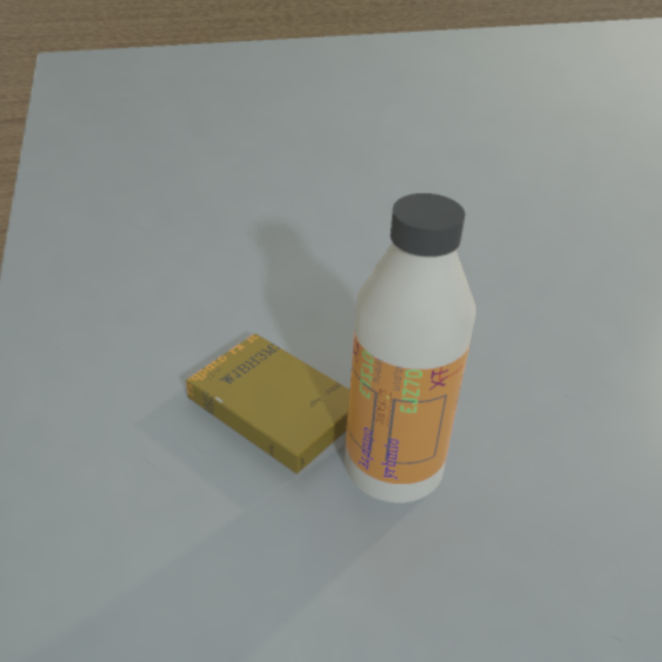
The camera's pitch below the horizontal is 40 deg.
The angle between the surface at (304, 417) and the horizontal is 0 deg.
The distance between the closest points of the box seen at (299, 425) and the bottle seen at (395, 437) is 0.7 centimetres.
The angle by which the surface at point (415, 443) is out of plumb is 0 deg.
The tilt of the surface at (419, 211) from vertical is 90 deg.
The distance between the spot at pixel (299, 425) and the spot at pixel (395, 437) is 6.8 centimetres.
